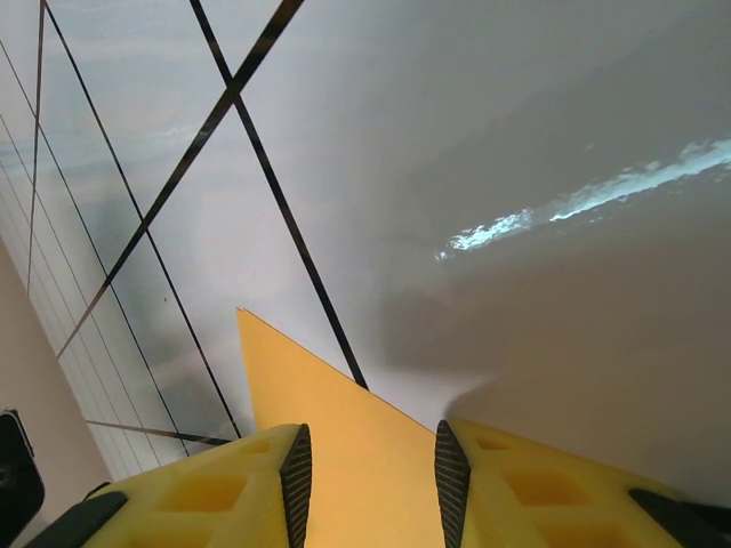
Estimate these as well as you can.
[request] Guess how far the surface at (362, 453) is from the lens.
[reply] Around 120 millimeters
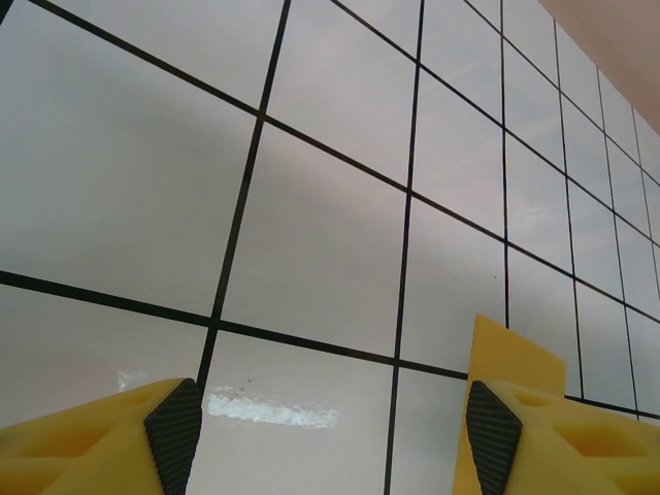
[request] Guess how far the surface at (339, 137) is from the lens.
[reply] Around 222 millimeters
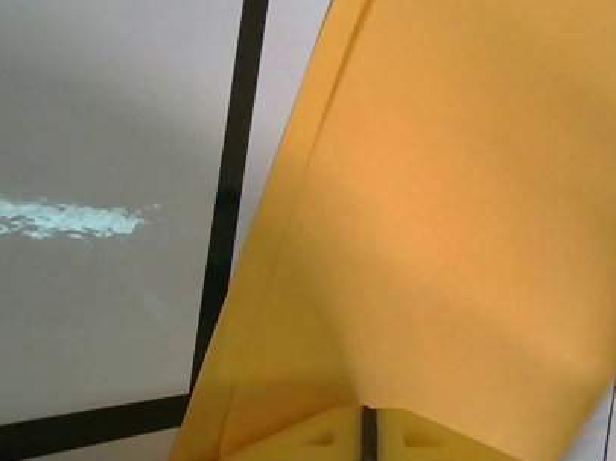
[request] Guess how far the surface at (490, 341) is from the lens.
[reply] Around 119 millimeters
